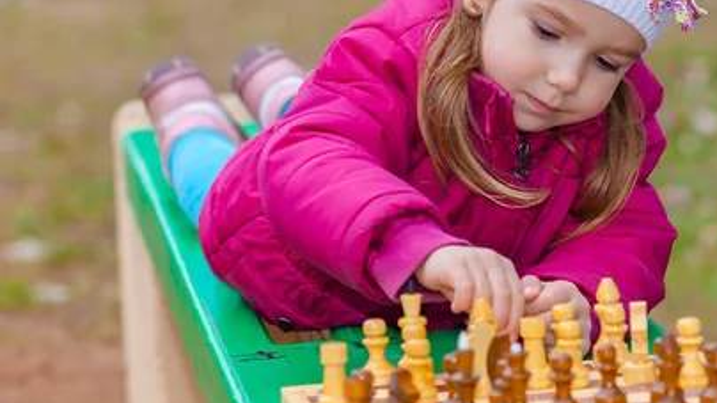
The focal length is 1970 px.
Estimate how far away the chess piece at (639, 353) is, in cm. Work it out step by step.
Endpoints: (630, 302), (642, 385)
Physical size ~ 11.5 cm
Size in the image = sqrt((642 - 630)**2 + (385 - 302)**2) = 84 px
Depth = focal length * physical size / size in the image = 1970 * 11.5 / 84 = 269.7 cm
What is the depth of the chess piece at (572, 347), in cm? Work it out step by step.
Endpoints: (563, 320), (577, 390)
Physical size ~ 9.6 cm
Size in the image = sqrt((577 - 563)**2 + (390 - 320)**2) = 71 px
Depth = focal length * physical size / size in the image = 1970 * 9.6 / 71 = 266.4 cm
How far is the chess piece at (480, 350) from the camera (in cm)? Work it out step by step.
Endpoints: (484, 298), (484, 402)
Physical size ~ 14.3 cm
Size in the image = 402 - 298 = 104 px
Depth = focal length * physical size / size in the image = 1970 * 14.3 / 104 = 270.9 cm
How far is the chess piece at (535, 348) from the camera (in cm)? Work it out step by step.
Endpoints: (531, 316), (538, 390)
Physical size ~ 10.2 cm
Size in the image = sqrt((538 - 531)**2 + (390 - 316)**2) = 74 px
Depth = focal length * physical size / size in the image = 1970 * 10.2 / 74 = 271.5 cm
